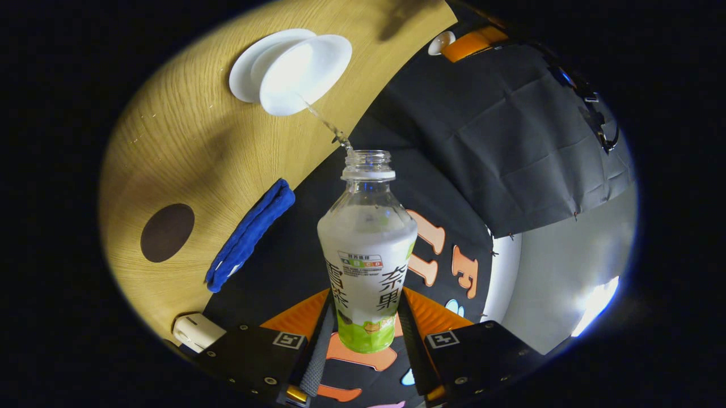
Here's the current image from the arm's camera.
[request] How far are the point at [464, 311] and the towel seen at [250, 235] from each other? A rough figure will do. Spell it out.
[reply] forty-nine inches
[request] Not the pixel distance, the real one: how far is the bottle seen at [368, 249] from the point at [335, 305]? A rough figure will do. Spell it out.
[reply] three inches
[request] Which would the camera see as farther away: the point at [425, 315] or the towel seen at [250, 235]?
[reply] the towel seen at [250, 235]
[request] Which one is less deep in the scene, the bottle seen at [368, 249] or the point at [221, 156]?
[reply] the bottle seen at [368, 249]
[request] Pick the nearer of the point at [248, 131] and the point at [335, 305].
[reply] the point at [335, 305]
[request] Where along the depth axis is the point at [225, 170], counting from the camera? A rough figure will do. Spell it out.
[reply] seven inches
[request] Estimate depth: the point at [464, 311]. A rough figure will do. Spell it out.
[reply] thirty-four inches
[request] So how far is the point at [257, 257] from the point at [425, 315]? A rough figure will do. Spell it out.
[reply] twenty-three inches
